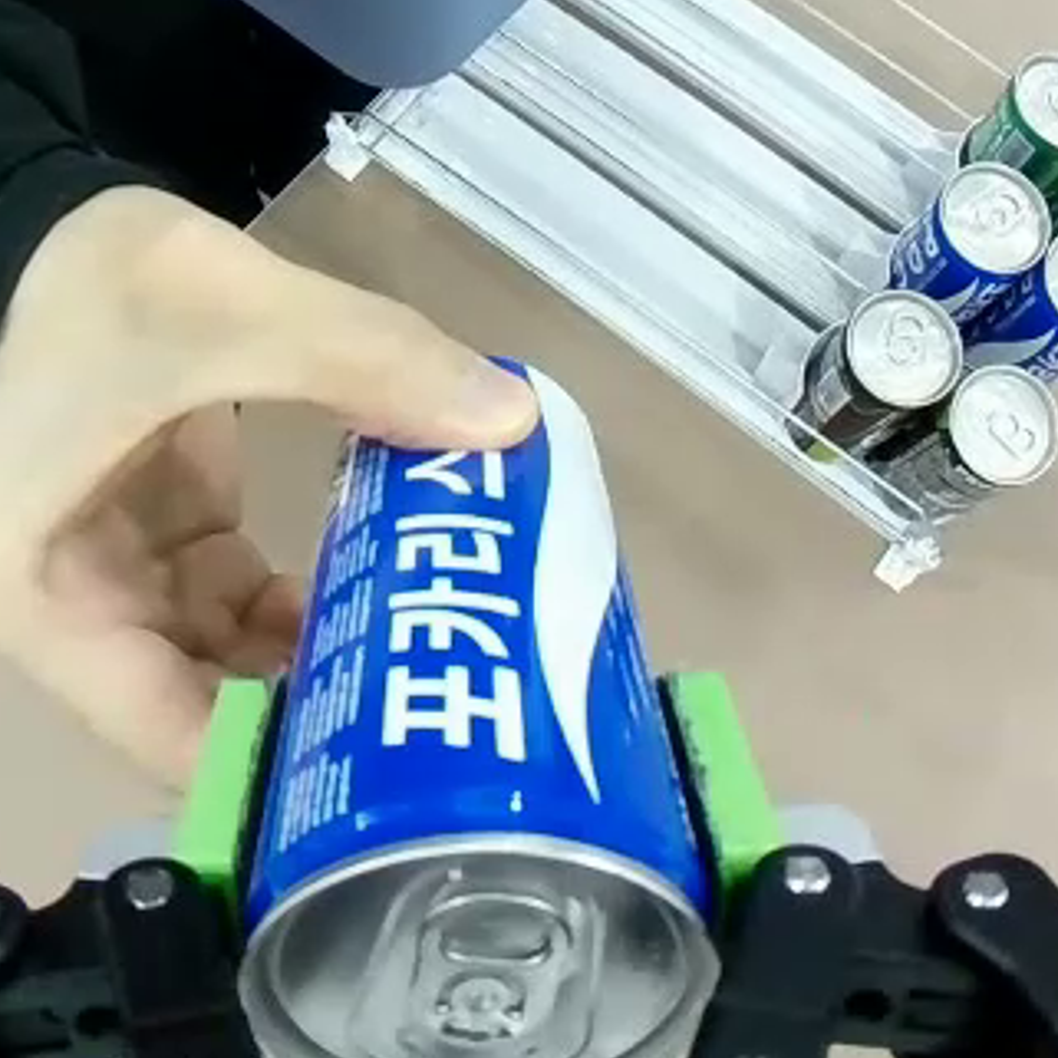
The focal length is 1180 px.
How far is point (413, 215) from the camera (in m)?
0.630
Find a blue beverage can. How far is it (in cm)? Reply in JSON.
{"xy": [479, 884], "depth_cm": 10.4}
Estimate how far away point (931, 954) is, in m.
0.095
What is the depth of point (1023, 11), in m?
0.668
